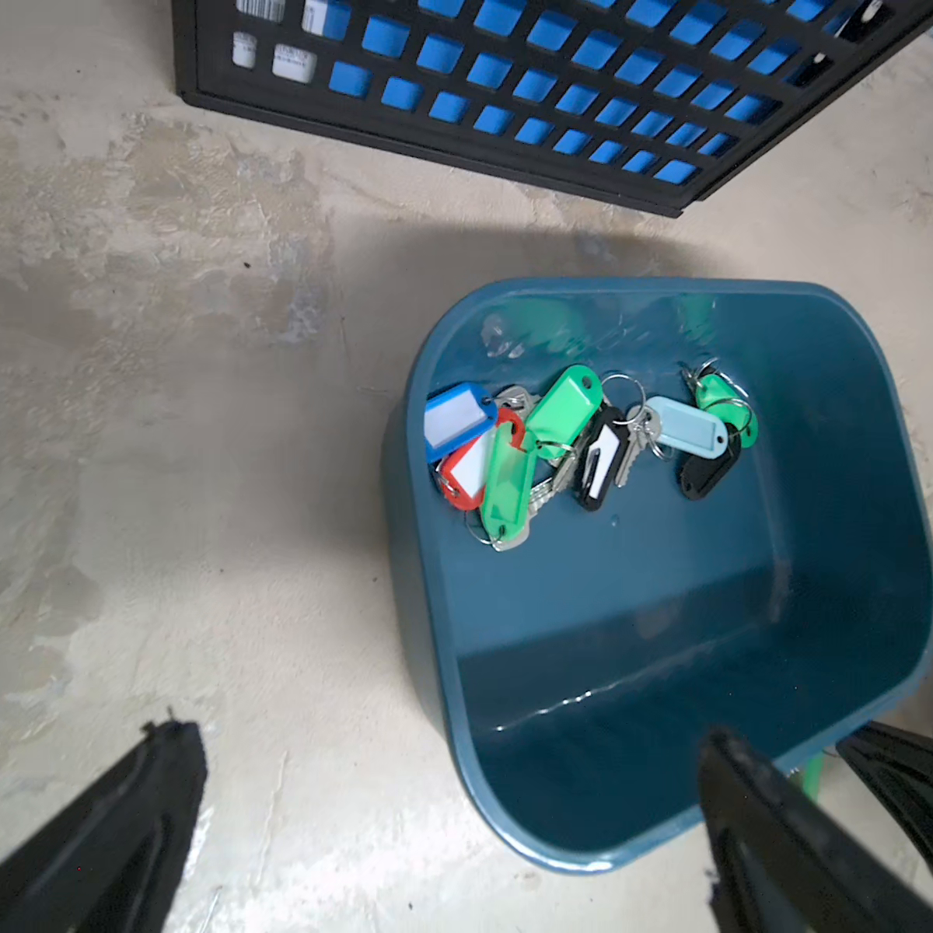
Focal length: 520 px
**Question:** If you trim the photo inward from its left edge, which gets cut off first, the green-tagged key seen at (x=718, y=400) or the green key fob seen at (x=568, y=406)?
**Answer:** the green key fob

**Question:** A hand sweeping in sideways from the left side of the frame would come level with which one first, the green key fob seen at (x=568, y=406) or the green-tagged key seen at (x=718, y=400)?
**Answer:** the green key fob

